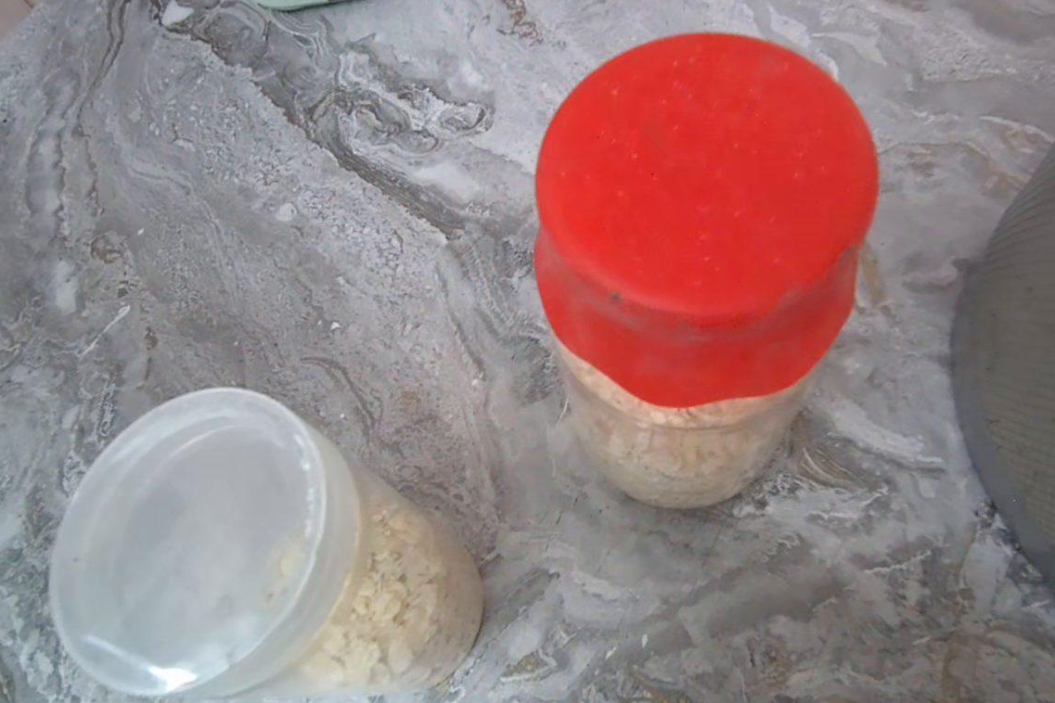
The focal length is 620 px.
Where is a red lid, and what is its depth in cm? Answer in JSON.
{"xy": [709, 165], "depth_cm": 11.8}
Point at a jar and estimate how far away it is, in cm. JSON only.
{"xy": [245, 567], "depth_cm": 11.4}
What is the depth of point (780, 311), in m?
0.112
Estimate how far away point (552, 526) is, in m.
0.230
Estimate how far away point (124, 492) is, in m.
0.122
